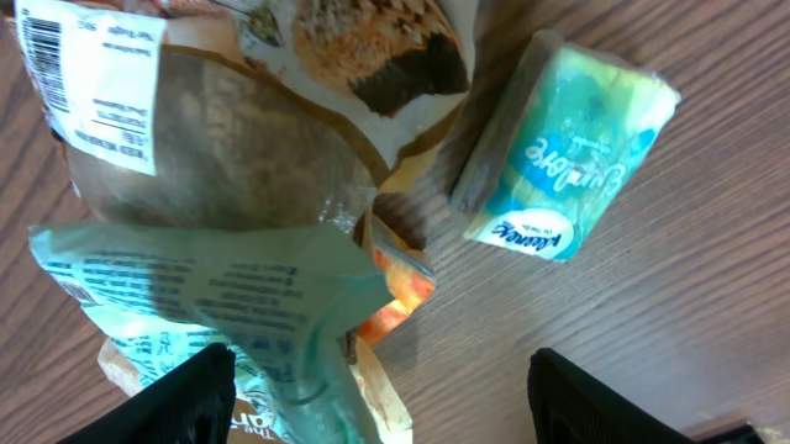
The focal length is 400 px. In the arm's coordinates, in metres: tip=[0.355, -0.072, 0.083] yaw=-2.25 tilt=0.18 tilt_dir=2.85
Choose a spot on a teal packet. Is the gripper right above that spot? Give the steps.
Teal packet: at (585, 110)
Going straight down, the gripper lands at: (378, 183)
Gap right in the picture ≈ 0.064 m
Gap up in the picture ≈ 0.042 m
Picture right, in the arm's axes = (cos(yaw), sin(yaw)) = (cos(-2.25), sin(-2.25)) = (-0.628, -0.778)
Picture up, in the arm's axes = (-sin(yaw), cos(yaw)) = (0.778, -0.628)
Move = gap right * picture right + gap up * picture up = 0.064 * (-0.628, -0.778) + 0.042 * (0.778, -0.628) = (-0.008, -0.076) m
New position = tip + move = (0.355, -0.072) + (-0.008, -0.076) = (0.347, -0.148) m
Distance to move = sqrt((-0.008)^2 + (-0.076)^2) = 0.076 m
Lined up (within 0.02 m)? 0.076 >= 0.02, so no
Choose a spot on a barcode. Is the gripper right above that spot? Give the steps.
Barcode: at (42, 30)
Going straight down, the gripper lands at: (378, 183)
Gap right in the picture ≈ -0.085 m
Gap up in the picture ≈ 0.065 m
Picture right, in the arm's axes = (cos(yaw), sin(yaw)) = (cos(-2.25), sin(-2.25)) = (-0.628, -0.778)
Picture up, in the arm's axes = (-sin(yaw), cos(yaw)) = (0.778, -0.628)
Move = gap right * picture right + gap up * picture up = -0.085 * (-0.628, -0.778) + 0.065 * (0.778, -0.628) = (0.104, 0.025) m
New position = tip + move = (0.355, -0.072) + (0.104, 0.025) = (0.459, -0.047) m
Distance to move = sqrt(0.104^2 + 0.025^2) = 0.107 m
Lined up (within 0.02 m)? 0.107 >= 0.02, so no
